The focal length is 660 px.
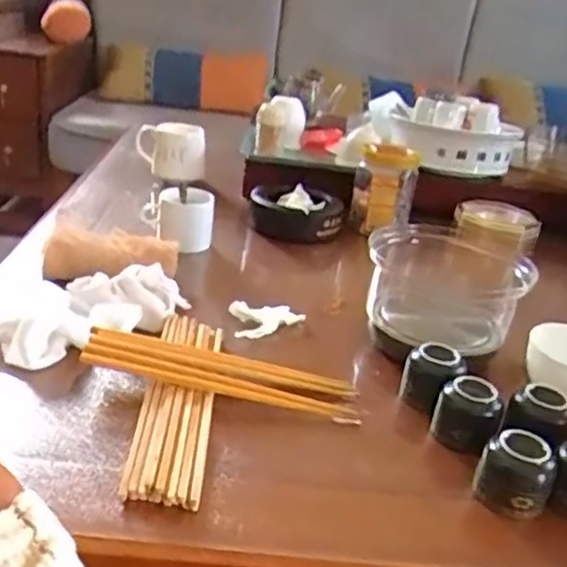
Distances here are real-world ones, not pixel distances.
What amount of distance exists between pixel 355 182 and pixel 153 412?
62.5 centimetres

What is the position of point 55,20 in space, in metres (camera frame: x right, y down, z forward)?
(-0.727, -0.839, 2.123)

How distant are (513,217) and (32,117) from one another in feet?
4.481

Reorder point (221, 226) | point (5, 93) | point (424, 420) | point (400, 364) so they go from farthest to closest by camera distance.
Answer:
1. point (5, 93)
2. point (221, 226)
3. point (400, 364)
4. point (424, 420)

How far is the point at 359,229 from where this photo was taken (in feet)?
3.353

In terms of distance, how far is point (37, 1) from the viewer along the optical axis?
88.25 inches

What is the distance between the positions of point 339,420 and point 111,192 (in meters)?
0.651

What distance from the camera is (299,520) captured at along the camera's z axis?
0.463 m

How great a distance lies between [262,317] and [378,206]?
0.372 m

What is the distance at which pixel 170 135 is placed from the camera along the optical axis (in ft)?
3.640

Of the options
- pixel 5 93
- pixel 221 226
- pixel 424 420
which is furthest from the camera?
pixel 5 93

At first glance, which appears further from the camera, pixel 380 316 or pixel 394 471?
pixel 380 316

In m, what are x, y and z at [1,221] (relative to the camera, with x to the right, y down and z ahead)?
(-0.854, -0.187, 1.995)

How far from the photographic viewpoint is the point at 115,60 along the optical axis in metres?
2.250

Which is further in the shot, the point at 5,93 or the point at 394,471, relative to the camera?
the point at 5,93

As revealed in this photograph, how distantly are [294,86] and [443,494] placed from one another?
3.219ft

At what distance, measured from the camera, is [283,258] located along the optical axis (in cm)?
93.8

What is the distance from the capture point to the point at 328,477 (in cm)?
50.6

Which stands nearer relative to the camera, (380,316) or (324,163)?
(380,316)

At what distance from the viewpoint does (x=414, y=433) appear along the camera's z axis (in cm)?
57.4

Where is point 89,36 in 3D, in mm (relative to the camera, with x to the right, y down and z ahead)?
(-636, -809, 2180)

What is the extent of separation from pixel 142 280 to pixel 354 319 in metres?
0.238

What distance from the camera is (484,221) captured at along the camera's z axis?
1036 mm
